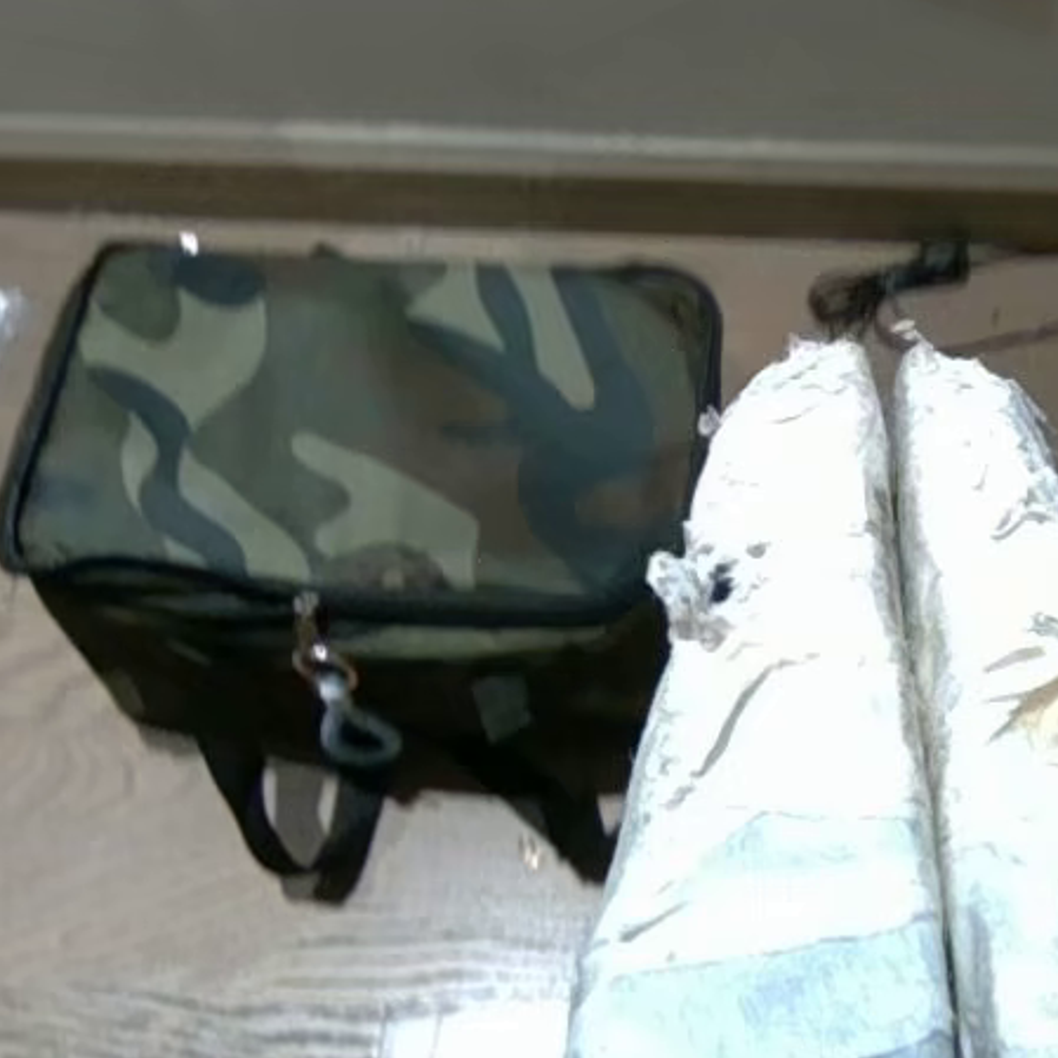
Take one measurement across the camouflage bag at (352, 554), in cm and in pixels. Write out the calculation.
Physical size ≈ 31.8 cm
Endpoints: (337, 899), (365, 261)
Apparent size = √((365 − 337)² + (899 − 261)²) = 639 px
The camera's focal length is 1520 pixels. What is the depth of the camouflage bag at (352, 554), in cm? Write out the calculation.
Depth = focal length × physical size ÷ apparent size = 1520 × 31.8 ÷ 639 = 75.6 cm
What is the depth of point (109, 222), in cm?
98.3
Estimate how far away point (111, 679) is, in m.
0.757
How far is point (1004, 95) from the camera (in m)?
0.883
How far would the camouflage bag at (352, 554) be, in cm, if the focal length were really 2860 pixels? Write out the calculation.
Depth = focal length × physical size ÷ apparent size = 2860 × 31.8 ÷ 639 = 142.3 cm
